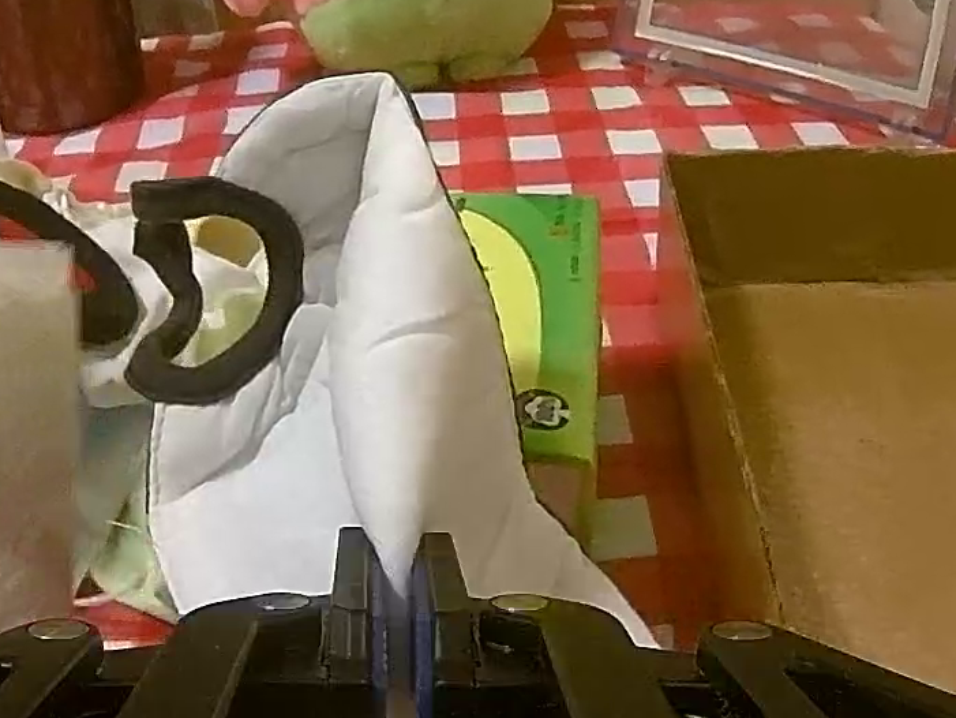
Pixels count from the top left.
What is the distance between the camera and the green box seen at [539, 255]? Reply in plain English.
I'd estimate 31.0 cm.
